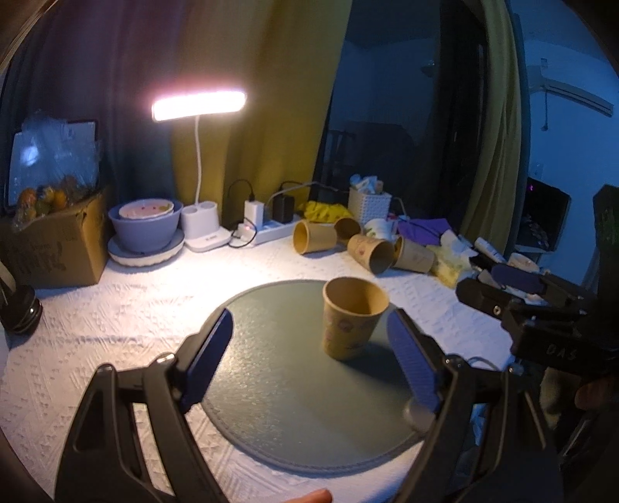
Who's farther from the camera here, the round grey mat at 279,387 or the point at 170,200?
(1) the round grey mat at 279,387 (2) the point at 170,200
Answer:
2
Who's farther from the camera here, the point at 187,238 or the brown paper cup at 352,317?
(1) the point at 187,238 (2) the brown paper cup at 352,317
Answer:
1
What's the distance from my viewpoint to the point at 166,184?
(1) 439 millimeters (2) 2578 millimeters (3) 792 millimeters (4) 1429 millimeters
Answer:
1
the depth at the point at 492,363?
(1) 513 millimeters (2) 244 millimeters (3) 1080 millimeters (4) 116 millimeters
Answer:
2
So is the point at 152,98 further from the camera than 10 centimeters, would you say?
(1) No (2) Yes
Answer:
2
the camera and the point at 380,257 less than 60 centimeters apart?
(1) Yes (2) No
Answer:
1
